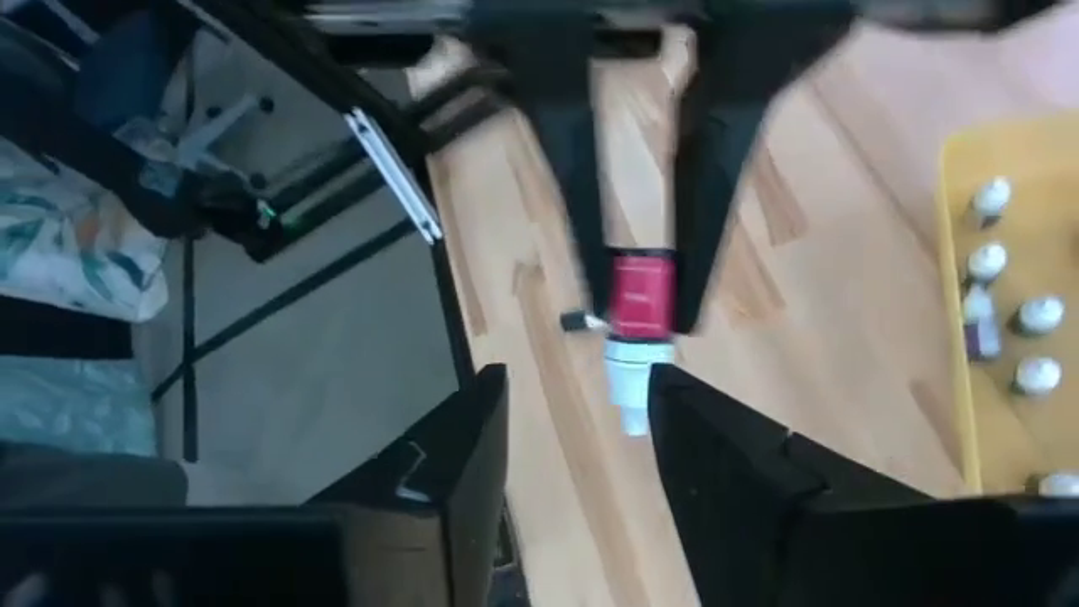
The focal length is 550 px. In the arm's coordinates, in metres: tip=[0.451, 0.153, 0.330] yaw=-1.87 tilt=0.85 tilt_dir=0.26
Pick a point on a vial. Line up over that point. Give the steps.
Vial: at (641, 304)
Going straight down, the gripper lands at: (637, 408)
Offset right in the picture ≈ 0.006 m
Offset up in the picture ≈ 0.023 m
Picture right, in the arm's axes = (cos(yaw), sin(yaw)) = (cos(-1.87), sin(-1.87)) = (-0.295, -0.956)
Picture up, in the arm's axes = (-sin(yaw), cos(yaw)) = (0.956, -0.295)
Move = offset right * picture right + offset up * picture up = 0.006 * (-0.295, -0.956) + 0.023 * (0.956, -0.295) = (0.020, -0.013) m
New position = tip + move = (0.451, 0.153) + (0.020, -0.013) = (0.471, 0.140) m
Distance to move = sqrt(0.020^2 + (-0.013)^2) = 0.024 m
Already lined up (within 0.02 m)? 0.024 >= 0.02, so no
